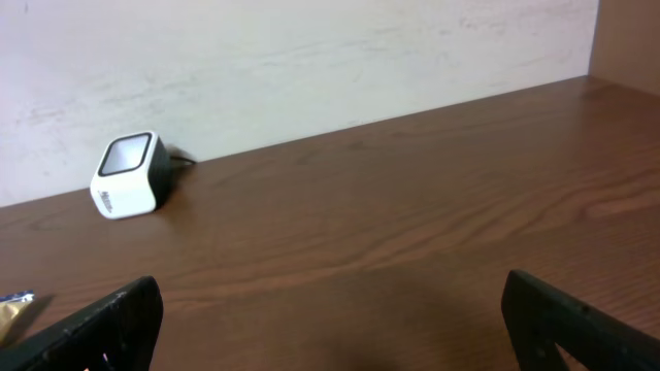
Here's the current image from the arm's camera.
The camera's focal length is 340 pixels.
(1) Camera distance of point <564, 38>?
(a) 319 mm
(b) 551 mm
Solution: (b) 551 mm
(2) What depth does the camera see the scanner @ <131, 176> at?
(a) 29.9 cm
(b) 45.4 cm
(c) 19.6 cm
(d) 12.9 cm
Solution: (b) 45.4 cm
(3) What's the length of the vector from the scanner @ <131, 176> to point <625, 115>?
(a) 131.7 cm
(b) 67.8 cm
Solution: (b) 67.8 cm
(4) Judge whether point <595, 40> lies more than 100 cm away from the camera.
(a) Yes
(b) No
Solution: (b) No
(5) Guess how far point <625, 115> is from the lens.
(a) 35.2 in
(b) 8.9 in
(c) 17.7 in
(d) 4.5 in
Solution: (c) 17.7 in
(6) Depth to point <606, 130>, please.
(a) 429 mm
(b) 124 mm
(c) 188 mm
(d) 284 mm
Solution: (a) 429 mm
